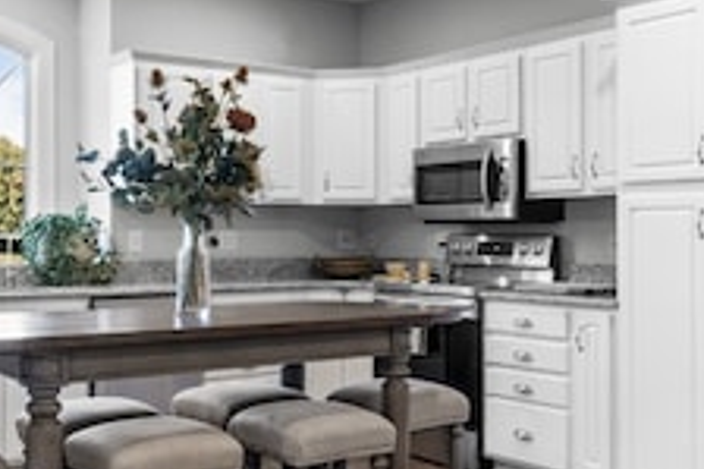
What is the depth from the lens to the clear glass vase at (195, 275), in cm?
316.6
